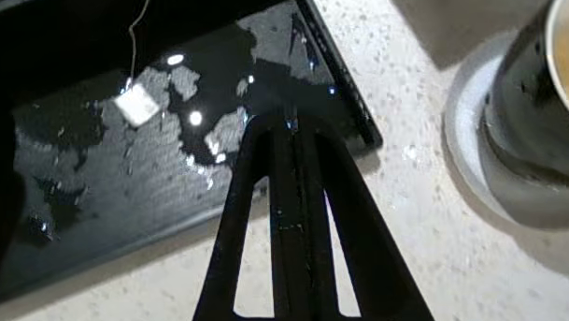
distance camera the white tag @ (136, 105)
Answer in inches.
around 12.5 in

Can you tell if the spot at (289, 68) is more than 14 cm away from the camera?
yep

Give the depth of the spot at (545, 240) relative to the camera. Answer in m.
around 0.326 m

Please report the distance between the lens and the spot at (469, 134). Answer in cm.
around 33.2 cm

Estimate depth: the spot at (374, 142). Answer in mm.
around 311 mm

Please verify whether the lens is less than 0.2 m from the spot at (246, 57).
nope

